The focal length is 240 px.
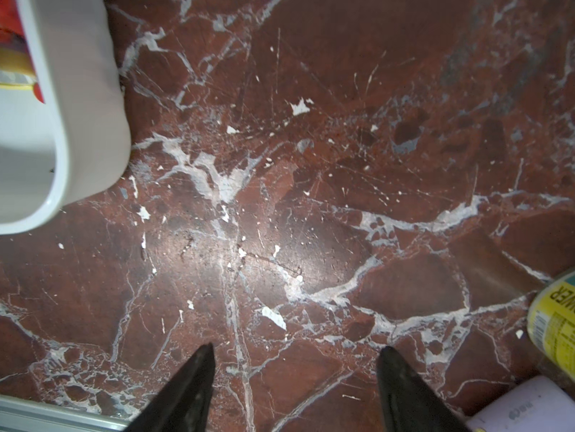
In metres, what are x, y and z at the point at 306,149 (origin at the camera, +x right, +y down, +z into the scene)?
(0.014, -0.044, 0.172)

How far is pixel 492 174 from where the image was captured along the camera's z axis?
165 mm

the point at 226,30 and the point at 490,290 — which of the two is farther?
the point at 490,290

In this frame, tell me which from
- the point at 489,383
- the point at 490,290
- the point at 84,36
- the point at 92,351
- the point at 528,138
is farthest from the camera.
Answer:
the point at 92,351

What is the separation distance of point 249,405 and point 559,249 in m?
0.29

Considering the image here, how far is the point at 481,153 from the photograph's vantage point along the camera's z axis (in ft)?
0.53

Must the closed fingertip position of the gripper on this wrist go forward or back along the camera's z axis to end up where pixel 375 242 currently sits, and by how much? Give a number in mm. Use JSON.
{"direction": "forward", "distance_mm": 90}

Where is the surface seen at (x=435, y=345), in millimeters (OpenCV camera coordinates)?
(127, 103, 204)

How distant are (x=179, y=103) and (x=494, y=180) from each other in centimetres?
22.6

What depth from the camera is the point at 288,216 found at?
186 mm

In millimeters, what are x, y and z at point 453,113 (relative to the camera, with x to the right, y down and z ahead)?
(110, -63, 157)

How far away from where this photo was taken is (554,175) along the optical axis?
0.16 m

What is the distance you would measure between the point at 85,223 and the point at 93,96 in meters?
0.11

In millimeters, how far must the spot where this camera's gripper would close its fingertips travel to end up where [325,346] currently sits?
136

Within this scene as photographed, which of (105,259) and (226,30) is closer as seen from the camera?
(226,30)

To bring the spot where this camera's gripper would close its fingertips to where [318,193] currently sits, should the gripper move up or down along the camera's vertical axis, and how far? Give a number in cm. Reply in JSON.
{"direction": "up", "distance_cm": 6.6}

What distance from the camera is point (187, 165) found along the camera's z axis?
0.18 meters

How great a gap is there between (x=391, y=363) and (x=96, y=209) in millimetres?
229

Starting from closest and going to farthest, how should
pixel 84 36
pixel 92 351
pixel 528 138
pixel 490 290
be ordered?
pixel 84 36
pixel 528 138
pixel 490 290
pixel 92 351

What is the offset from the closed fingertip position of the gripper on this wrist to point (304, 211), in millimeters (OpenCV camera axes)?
(9, -54, 89)

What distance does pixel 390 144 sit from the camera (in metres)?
0.17

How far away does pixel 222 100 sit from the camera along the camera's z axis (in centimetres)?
16.9

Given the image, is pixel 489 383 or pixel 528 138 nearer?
pixel 528 138

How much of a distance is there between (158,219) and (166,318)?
0.09 meters

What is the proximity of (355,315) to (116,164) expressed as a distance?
20.7 cm

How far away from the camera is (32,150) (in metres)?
0.19

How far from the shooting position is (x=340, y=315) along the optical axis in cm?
20.5
